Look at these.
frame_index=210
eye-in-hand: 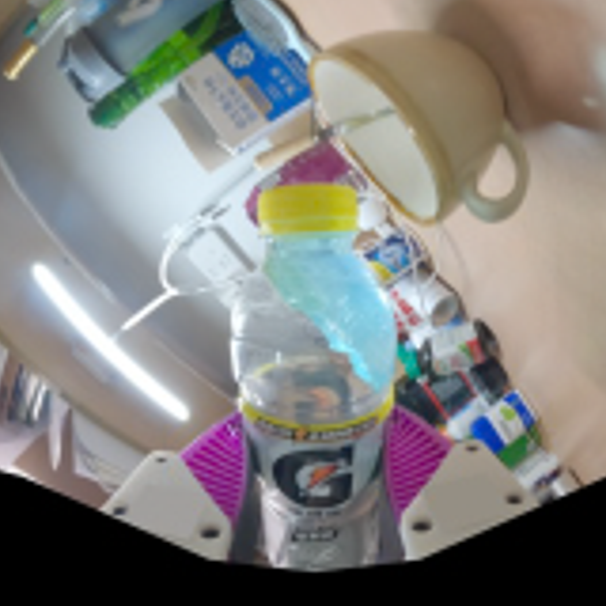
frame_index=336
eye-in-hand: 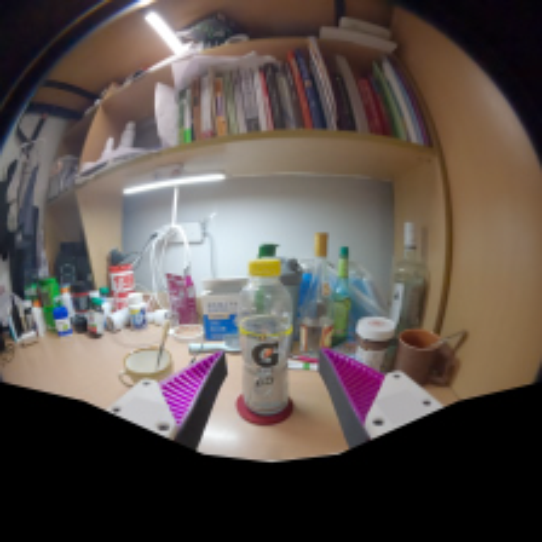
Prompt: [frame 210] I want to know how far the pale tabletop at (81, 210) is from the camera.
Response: 559mm.

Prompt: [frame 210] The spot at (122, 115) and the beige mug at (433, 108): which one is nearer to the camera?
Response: The beige mug at (433, 108).

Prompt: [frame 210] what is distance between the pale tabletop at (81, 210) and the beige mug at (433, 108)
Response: 703mm.

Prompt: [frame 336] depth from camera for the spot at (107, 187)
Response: 499mm.

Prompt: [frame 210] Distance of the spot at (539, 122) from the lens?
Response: 108mm.

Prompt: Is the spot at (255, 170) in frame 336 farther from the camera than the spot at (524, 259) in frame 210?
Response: Yes.

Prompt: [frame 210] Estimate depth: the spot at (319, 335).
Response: 96mm.

